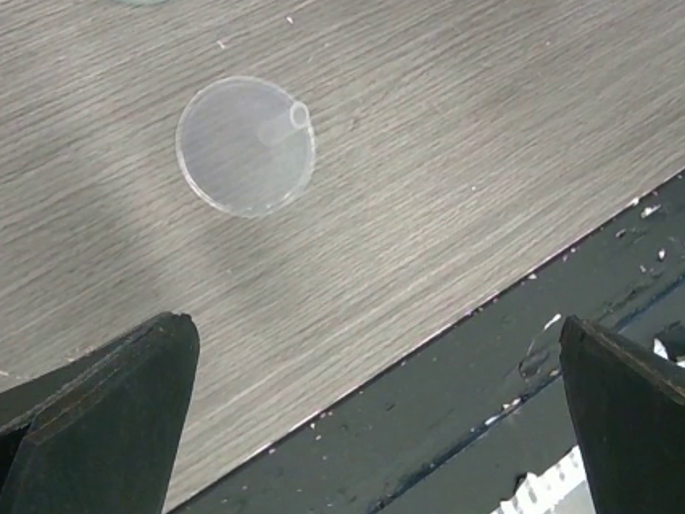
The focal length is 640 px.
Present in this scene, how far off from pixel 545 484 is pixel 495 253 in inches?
5.43

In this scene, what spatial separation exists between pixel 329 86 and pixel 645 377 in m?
0.24

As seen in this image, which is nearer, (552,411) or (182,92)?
(182,92)

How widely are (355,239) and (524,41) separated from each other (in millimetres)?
144

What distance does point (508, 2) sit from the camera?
1.087ft

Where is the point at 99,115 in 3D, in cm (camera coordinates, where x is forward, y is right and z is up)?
(27.6, -10.3, 6.0)

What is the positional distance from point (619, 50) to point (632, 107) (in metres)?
0.03

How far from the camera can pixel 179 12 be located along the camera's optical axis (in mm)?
282

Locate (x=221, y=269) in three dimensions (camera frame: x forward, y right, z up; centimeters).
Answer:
(29.5, -5.5, -0.6)

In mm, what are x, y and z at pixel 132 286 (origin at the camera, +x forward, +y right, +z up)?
(284, -91, -13)

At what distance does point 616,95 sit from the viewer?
357 millimetres

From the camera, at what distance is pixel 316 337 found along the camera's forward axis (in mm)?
311

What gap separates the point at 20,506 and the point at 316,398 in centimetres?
23.7

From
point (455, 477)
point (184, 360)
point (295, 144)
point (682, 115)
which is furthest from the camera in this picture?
point (682, 115)

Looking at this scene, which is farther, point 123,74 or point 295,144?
point 295,144

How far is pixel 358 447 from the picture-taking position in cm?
32.1

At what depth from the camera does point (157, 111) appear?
282mm

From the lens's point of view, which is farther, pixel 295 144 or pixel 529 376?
pixel 529 376

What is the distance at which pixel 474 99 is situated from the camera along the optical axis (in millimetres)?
329

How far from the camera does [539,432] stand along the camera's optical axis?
352 millimetres

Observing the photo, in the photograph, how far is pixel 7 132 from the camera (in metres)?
0.27

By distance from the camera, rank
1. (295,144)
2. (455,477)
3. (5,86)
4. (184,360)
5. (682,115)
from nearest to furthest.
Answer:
1. (184,360)
2. (5,86)
3. (295,144)
4. (455,477)
5. (682,115)
